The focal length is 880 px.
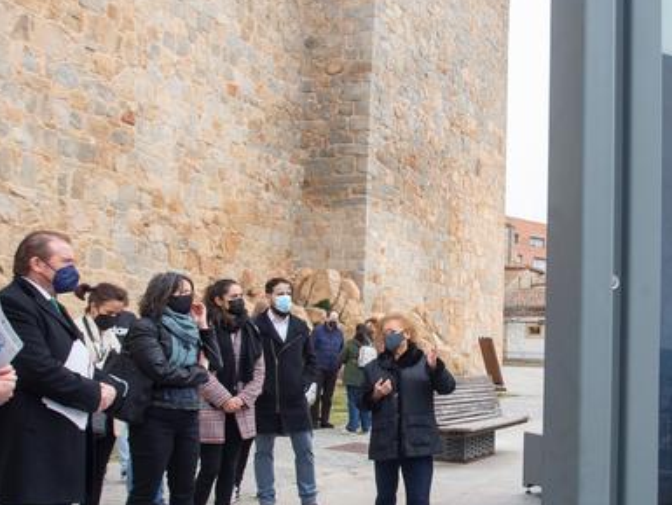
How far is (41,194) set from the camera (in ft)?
40.6

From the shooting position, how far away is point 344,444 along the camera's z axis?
10.6 metres

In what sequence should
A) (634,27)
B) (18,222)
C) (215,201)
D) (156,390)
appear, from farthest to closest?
(215,201)
(18,222)
(156,390)
(634,27)

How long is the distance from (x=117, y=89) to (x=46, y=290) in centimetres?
1009

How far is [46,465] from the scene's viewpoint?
379 centimetres

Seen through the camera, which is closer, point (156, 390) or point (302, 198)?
point (156, 390)

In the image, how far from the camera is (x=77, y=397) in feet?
12.7

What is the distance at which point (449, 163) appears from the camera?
21619 millimetres

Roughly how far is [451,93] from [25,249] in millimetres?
18538

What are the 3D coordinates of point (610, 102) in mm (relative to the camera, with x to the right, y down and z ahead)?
(357, -196, 1114)

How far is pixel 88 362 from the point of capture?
4009 mm

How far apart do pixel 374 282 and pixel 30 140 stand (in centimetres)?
750

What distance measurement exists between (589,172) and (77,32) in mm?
12784

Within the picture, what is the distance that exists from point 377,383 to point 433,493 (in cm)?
262

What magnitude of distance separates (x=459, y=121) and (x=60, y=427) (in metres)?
19.2

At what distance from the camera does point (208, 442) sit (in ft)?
18.4

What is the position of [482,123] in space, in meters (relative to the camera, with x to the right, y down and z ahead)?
(4.03, -3.46, 23.70)

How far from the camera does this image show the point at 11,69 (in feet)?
39.4

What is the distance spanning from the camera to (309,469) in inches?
262

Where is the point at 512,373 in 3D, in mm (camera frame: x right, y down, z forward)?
(6328, 4304, 30583)

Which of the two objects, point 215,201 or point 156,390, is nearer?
point 156,390

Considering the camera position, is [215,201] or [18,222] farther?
[215,201]

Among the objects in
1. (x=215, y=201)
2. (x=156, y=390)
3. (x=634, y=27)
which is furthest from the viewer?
(x=215, y=201)
